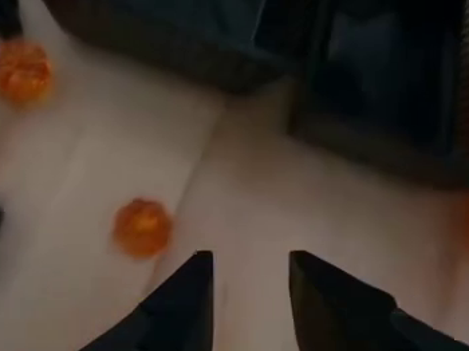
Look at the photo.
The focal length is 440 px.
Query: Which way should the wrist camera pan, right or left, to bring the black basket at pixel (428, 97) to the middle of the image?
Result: right
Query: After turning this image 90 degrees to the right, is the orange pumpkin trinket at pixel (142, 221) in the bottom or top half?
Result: top
